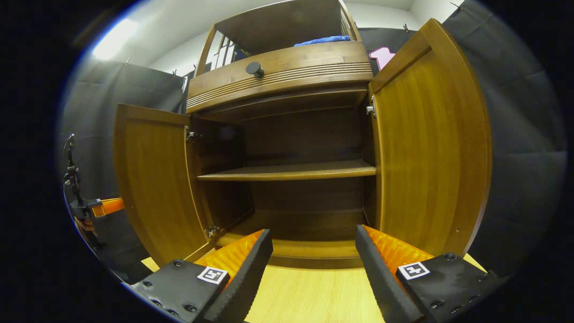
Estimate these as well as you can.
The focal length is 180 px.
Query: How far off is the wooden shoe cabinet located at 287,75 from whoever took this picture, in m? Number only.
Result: 0.175
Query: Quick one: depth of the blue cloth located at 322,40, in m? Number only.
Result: 0.176
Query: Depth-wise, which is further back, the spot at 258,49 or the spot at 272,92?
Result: spot at 258,49
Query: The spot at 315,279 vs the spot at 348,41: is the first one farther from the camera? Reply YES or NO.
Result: YES
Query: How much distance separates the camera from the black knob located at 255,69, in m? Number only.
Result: 0.167
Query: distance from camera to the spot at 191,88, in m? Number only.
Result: 0.219
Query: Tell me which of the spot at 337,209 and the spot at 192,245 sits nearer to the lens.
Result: spot at 192,245
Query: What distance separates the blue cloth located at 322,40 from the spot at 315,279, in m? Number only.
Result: 0.383
